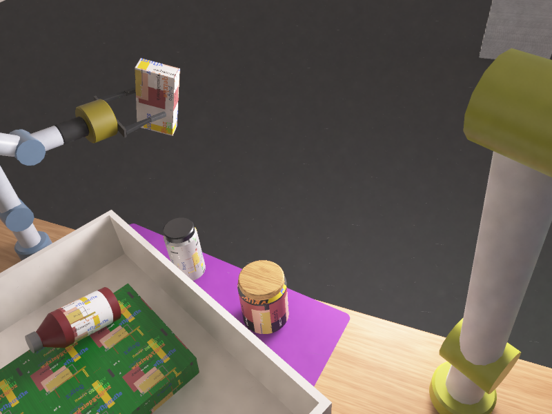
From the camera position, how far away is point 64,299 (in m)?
0.95

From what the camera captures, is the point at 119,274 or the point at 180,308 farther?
the point at 119,274

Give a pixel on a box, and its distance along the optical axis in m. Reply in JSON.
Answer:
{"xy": [157, 94], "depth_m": 1.075}

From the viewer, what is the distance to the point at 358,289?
186.4 cm

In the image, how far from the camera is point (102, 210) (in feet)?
7.63

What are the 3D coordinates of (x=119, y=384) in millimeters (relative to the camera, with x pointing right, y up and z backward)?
(-248, -282, -730)

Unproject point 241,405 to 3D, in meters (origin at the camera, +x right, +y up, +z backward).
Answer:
(-0.056, -0.326, -0.757)

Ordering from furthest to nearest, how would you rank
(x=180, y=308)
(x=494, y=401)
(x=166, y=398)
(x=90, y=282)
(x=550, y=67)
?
(x=90, y=282) > (x=180, y=308) > (x=166, y=398) > (x=494, y=401) > (x=550, y=67)

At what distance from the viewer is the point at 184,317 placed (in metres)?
0.89

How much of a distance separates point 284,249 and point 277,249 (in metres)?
0.03

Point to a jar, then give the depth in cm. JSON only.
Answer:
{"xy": [263, 297], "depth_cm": 78.4}

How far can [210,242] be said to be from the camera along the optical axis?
6.934ft

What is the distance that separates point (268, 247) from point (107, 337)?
4.299 feet

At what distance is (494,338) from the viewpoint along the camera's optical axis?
556mm

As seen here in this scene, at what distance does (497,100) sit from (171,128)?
935mm

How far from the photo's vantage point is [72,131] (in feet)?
3.20

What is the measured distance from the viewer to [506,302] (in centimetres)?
48.9

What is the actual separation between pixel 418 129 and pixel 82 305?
2357mm

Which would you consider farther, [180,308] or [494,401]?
[180,308]

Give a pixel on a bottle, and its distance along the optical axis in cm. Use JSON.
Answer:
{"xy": [76, 321], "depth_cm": 72.5}
